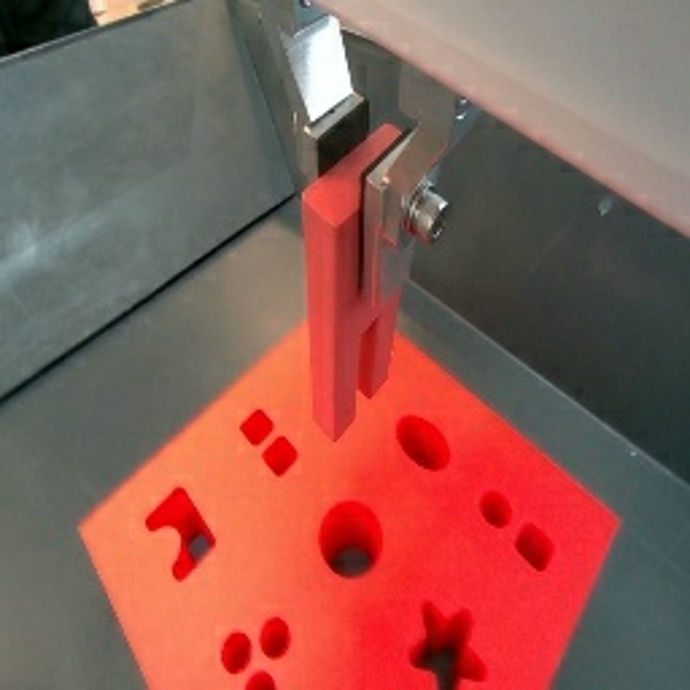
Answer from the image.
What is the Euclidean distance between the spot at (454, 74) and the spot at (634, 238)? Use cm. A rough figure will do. approximately 29cm
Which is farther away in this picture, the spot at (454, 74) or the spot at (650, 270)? the spot at (650, 270)
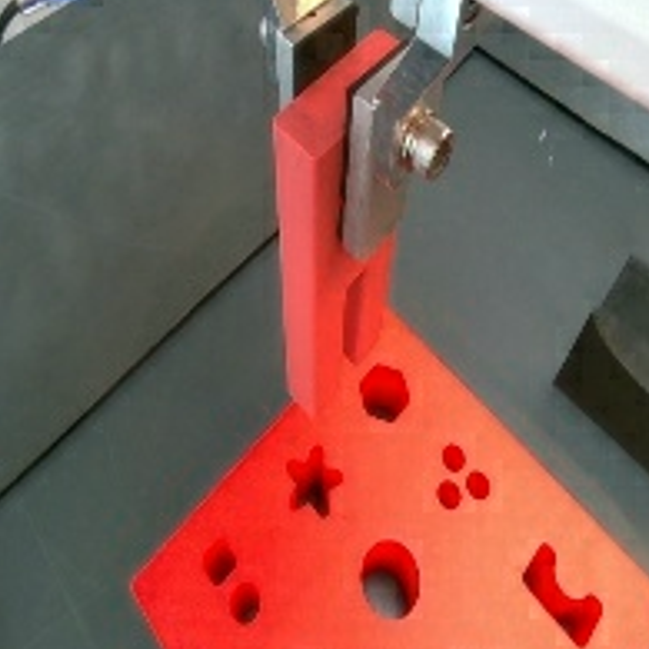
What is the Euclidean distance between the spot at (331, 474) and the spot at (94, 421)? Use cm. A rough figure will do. approximately 20cm
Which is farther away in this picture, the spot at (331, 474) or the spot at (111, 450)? the spot at (111, 450)
